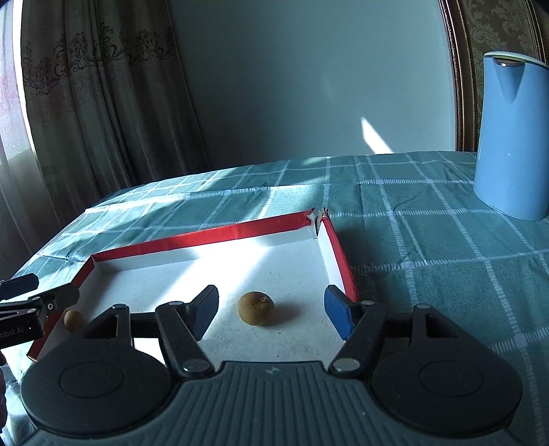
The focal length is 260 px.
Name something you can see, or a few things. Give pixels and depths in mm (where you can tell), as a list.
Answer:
- checked green tablecloth [429,247]: 241 mm
- tray [206,237]: 297 mm
- tall blue kettle [511,137]

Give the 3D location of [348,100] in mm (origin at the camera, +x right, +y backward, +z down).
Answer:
(299, -893, -513)

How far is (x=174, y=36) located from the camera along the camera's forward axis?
1.014m

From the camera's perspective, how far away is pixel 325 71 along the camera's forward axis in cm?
86.8

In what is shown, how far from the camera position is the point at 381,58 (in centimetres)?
73.4

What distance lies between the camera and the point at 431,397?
0.039 meters

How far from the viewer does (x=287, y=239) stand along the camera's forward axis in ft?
0.970

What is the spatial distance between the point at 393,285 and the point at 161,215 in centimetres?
41.2

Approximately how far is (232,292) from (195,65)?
4.225 feet

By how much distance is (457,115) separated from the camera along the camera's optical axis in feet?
2.063

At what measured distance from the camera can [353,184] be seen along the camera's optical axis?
0.408 metres

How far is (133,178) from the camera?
1.011m

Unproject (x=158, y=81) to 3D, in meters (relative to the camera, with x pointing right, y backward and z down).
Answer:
(-0.564, -1.020, -0.728)

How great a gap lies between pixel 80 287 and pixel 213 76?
1.170 m

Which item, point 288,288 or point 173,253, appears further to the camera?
point 173,253

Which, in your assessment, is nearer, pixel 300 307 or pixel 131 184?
pixel 300 307

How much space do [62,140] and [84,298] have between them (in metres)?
0.868

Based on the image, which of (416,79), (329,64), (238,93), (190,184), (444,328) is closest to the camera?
(444,328)
